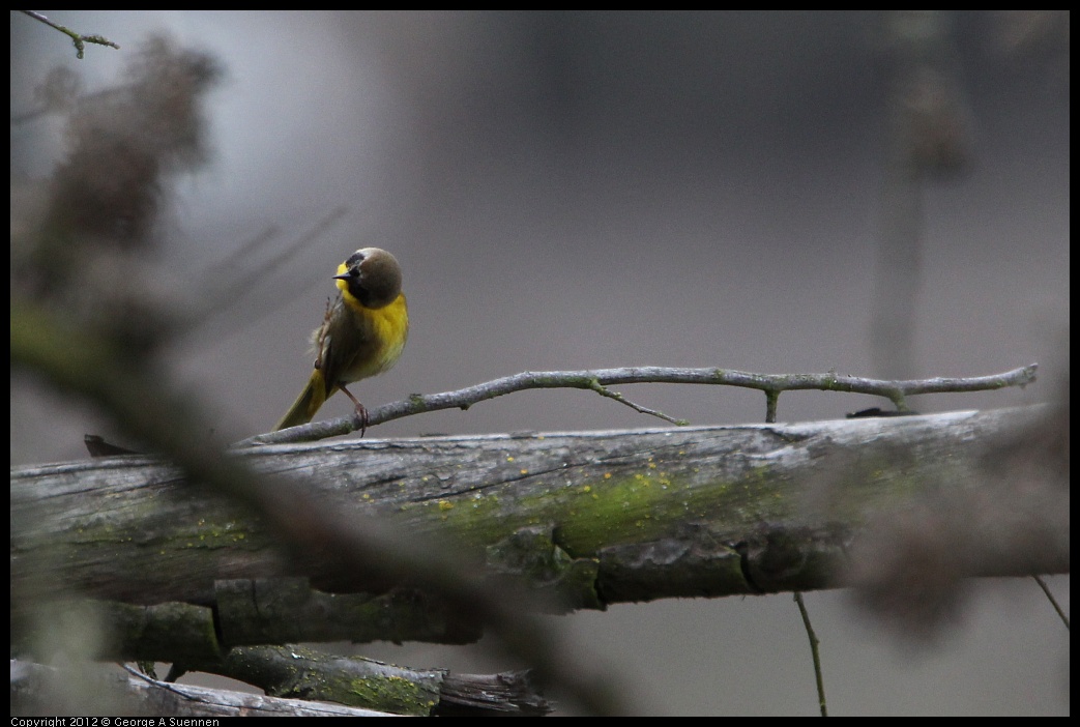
depth to the small branch fork seen at x=650, y=375: 89.1 cm
depth at the weathered gray wood seen at x=518, y=507: 74.5 cm
the point at x=634, y=556/the point at x=57, y=95 farther from lens: the point at x=634, y=556
